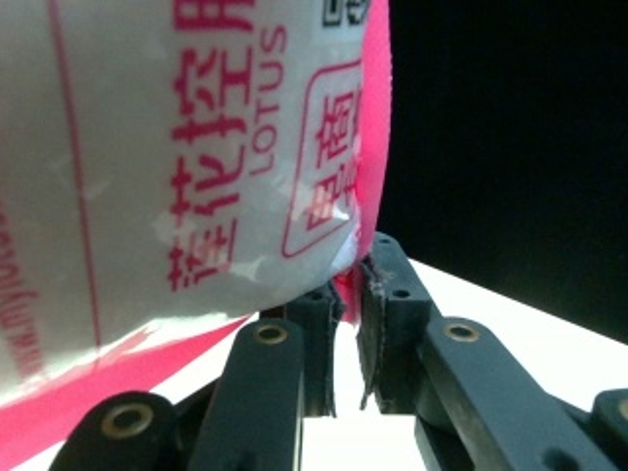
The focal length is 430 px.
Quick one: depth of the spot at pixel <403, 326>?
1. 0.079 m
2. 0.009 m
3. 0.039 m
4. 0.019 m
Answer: 1. 0.079 m
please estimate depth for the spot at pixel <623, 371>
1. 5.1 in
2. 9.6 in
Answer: 2. 9.6 in
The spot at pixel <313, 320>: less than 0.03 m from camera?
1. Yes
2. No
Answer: 2. No
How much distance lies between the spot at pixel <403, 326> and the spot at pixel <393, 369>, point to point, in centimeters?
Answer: 0.9 cm
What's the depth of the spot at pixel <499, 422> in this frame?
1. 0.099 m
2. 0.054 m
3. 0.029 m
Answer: 2. 0.054 m
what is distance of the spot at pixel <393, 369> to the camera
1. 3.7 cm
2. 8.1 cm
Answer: 2. 8.1 cm
